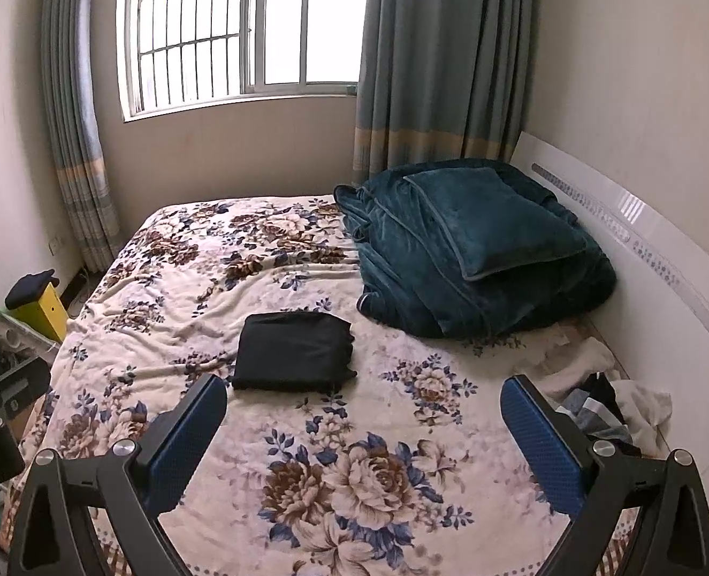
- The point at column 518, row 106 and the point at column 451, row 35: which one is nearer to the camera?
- The point at column 451, row 35, it seems.
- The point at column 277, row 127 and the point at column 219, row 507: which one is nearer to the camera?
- The point at column 219, row 507, it seems.
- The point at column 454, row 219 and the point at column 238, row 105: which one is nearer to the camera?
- The point at column 454, row 219, it seems.
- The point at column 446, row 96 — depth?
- Approximately 1.38 metres.
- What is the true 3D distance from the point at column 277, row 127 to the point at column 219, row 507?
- 1.61 metres or so.
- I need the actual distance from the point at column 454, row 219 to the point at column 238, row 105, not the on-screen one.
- ~1.24 metres
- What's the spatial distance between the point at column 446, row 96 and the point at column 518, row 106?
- ~0.40 metres
